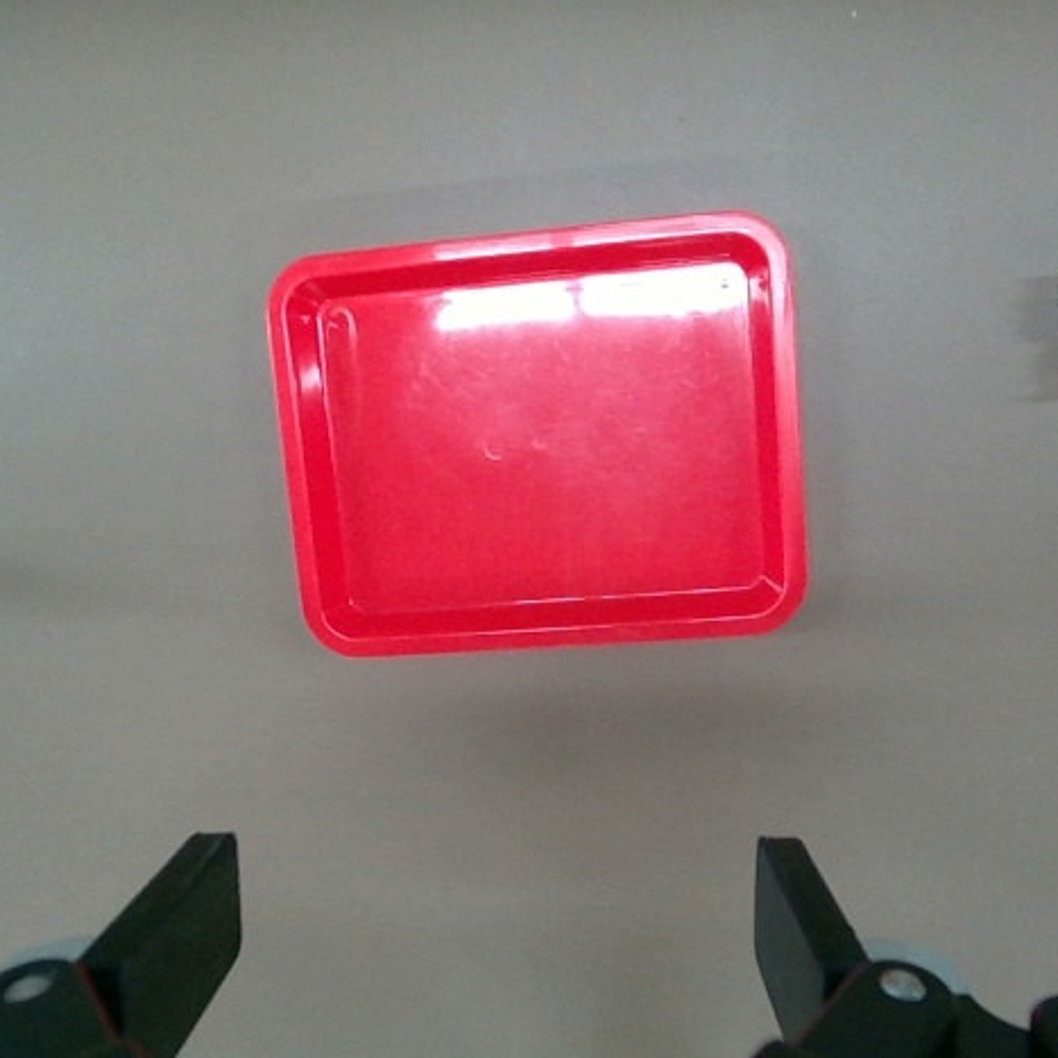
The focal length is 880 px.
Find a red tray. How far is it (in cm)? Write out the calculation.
Pixel: (540, 424)
Endpoints: (287, 455), (795, 419)
Apparent size = sqrt((795 - 287)**2 + (455 - 419)**2) = 509 px
Real size ~ 32.9 cm
Distance = focal length * real size / apparent size = 880 * 32.9 / 509 = 56.9 cm
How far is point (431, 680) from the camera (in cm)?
61.9
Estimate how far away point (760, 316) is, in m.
0.56
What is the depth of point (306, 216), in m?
0.58
